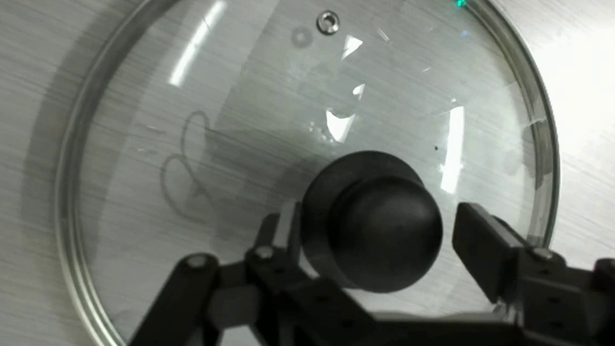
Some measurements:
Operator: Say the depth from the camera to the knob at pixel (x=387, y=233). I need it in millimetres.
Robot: 147 mm
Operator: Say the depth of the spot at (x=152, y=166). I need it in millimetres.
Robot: 176 mm
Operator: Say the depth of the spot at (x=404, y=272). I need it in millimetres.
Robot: 150 mm
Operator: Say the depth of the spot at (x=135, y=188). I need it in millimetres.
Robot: 176 mm
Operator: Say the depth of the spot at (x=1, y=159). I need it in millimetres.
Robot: 161 mm
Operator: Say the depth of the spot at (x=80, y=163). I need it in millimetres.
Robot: 168 mm
